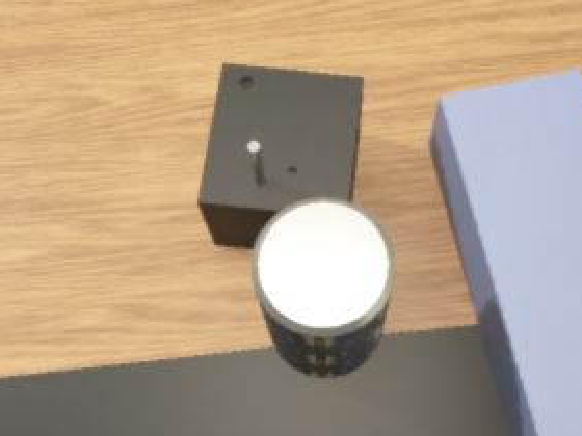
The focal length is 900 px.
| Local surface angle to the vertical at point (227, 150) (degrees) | 90 degrees |
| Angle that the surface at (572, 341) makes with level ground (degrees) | 0 degrees |
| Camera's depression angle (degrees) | 71 degrees |
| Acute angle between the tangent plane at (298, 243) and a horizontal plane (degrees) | 0 degrees |
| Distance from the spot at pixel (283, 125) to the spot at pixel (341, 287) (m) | 0.12 m |
